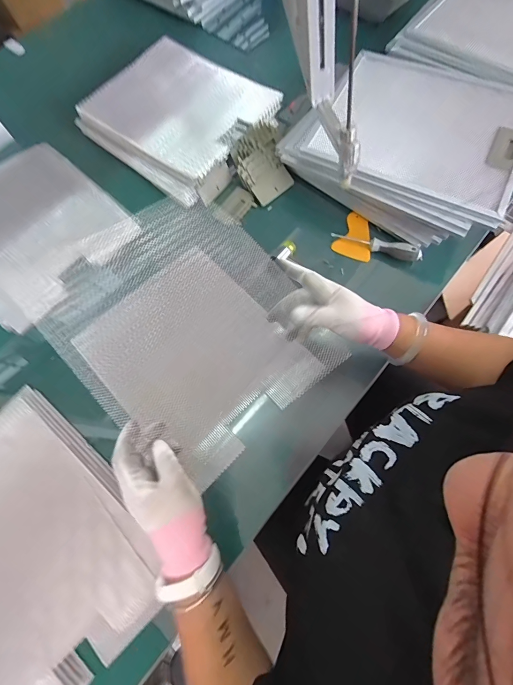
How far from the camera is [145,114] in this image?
2.330 feet

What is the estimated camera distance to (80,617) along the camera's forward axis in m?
0.434

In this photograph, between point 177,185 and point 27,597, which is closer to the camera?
point 27,597

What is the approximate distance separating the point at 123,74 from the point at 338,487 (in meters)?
0.885

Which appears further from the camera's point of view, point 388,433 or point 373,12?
point 373,12

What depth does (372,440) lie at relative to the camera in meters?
0.346

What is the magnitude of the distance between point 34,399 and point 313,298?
45.2 cm

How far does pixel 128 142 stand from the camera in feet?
2.169

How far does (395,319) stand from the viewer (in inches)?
16.41

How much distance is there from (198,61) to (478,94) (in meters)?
0.564

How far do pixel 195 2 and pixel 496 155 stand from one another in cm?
78.2

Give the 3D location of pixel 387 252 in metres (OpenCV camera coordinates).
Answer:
(0.234, -0.162, 0.581)

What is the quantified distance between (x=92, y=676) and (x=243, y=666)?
0.232m

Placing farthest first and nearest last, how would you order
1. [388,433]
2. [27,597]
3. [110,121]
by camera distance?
[110,121] → [27,597] → [388,433]

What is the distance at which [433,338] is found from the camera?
0.431 m

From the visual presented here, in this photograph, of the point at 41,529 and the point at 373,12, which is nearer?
the point at 41,529

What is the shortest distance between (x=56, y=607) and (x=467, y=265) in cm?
111.7

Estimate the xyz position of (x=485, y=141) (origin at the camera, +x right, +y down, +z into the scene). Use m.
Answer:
(0.463, -0.407, 0.645)

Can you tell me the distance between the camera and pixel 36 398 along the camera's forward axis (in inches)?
20.86

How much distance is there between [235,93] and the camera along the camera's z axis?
674mm

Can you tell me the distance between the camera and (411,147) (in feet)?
2.380

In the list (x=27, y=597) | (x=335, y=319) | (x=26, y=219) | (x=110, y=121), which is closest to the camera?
(x=335, y=319)

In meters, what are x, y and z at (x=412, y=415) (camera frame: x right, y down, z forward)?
(0.156, 0.072, 0.331)
